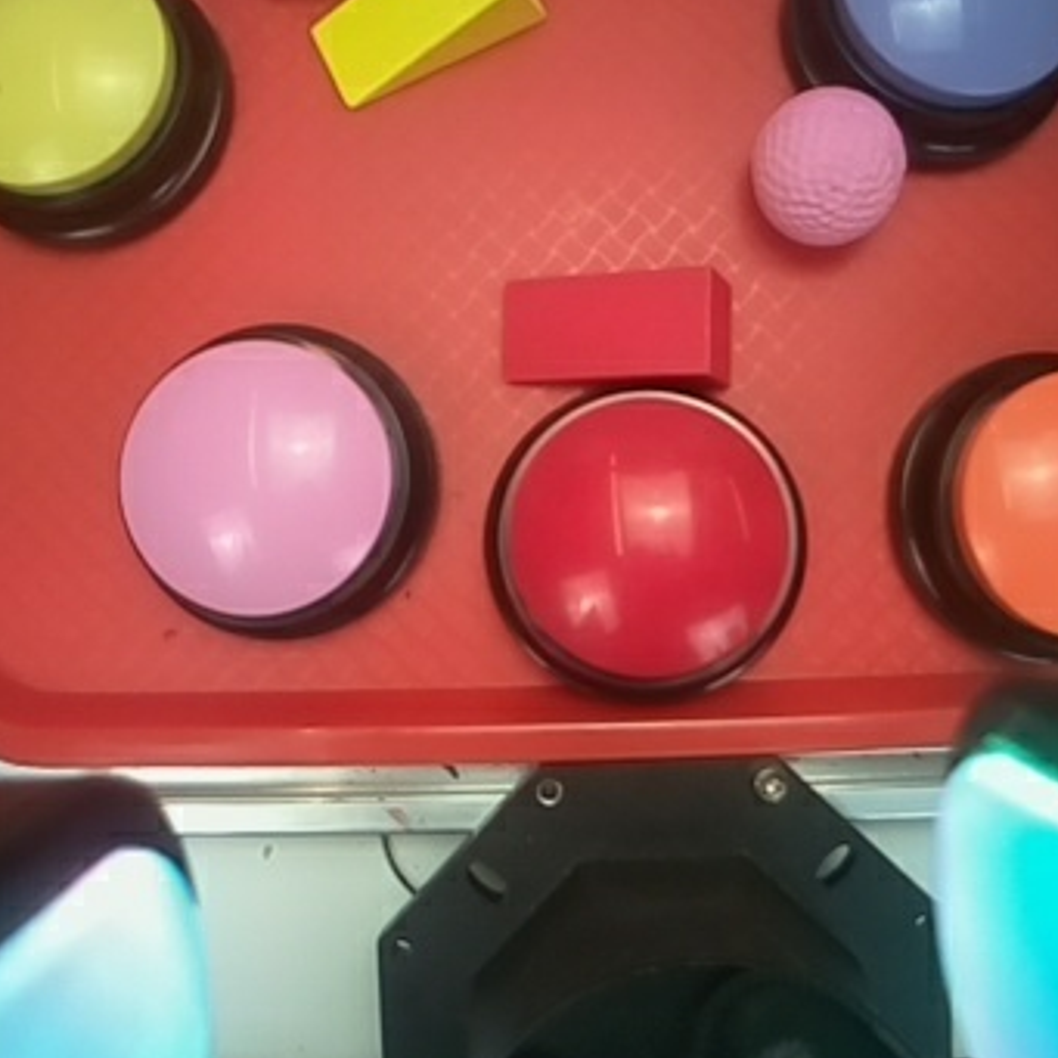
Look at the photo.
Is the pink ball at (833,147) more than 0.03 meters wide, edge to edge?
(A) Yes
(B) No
(A)
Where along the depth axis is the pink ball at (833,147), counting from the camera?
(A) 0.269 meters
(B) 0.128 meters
(A)
